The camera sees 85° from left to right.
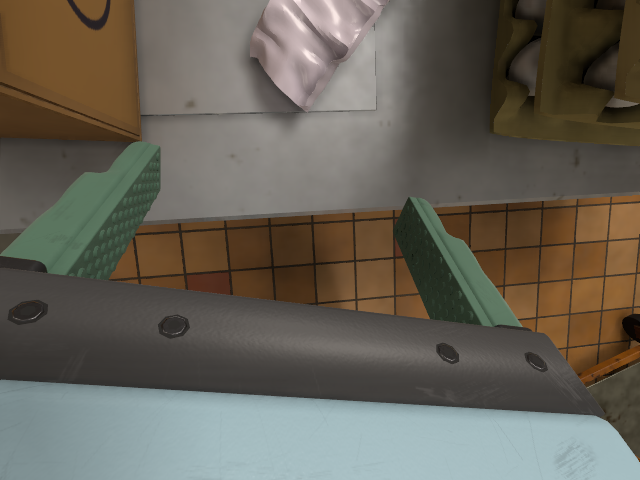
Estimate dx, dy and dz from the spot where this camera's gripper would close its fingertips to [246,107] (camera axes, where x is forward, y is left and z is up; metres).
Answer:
(0.144, 0.049, 0.091)

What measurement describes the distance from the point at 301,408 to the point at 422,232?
101 millimetres

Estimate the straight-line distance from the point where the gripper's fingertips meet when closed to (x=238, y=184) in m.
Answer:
0.17

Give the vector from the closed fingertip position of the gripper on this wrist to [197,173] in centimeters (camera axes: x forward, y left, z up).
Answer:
(14.9, 9.2, 3.7)

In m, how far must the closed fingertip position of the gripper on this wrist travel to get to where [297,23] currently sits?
0.17

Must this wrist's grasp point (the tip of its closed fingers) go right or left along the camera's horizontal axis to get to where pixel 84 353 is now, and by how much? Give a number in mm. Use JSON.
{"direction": "left", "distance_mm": 20}

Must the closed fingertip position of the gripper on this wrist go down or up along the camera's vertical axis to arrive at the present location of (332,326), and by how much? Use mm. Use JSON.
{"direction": "down", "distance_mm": 37}

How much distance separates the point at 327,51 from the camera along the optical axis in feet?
0.86

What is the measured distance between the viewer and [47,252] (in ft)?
0.26

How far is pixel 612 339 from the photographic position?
1.24 metres

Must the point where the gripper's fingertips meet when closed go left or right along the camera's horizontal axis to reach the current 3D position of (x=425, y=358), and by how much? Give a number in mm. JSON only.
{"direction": "right", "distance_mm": 33}

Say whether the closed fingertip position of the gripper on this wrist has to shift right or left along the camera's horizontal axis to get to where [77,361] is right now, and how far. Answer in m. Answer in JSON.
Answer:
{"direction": "left", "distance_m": 0.020}

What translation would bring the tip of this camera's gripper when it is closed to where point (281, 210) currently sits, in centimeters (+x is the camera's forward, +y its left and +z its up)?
(16.4, 2.1, 0.6)

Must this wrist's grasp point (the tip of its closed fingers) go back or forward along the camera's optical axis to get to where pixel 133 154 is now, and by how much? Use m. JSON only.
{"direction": "back", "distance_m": 0.029}

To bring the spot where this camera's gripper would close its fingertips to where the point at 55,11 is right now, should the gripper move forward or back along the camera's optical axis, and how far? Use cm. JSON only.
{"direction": "forward", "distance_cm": 2.0}

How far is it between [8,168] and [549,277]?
1358mm

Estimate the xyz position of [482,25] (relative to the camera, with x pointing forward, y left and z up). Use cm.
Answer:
(31.4, -14.6, 19.3)

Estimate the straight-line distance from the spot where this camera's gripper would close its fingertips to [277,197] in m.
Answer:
0.16

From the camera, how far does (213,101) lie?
290 mm

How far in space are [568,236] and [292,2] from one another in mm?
1242
